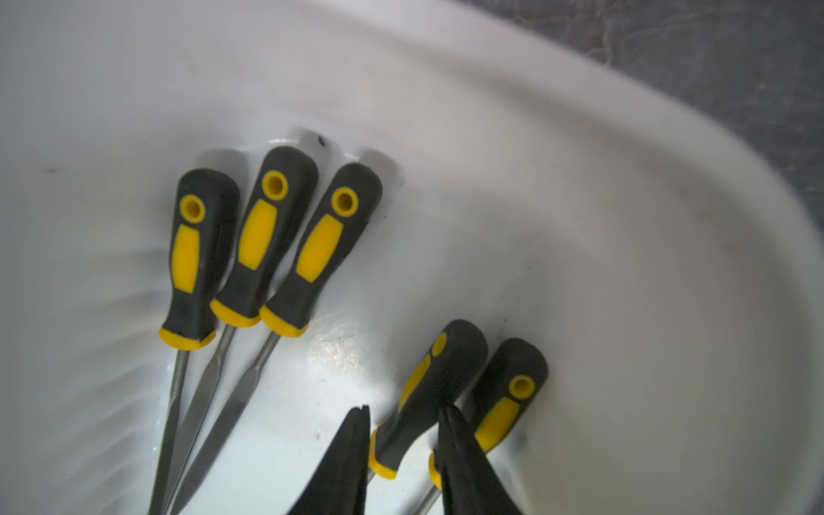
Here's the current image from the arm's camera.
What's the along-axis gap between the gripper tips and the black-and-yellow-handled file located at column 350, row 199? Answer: 2.9 cm.
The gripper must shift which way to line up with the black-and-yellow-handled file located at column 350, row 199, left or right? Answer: Left.
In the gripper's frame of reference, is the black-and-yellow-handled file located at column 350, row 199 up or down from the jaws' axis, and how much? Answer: 6.2 cm up.
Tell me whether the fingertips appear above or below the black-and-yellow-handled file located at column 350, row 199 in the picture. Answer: Below.
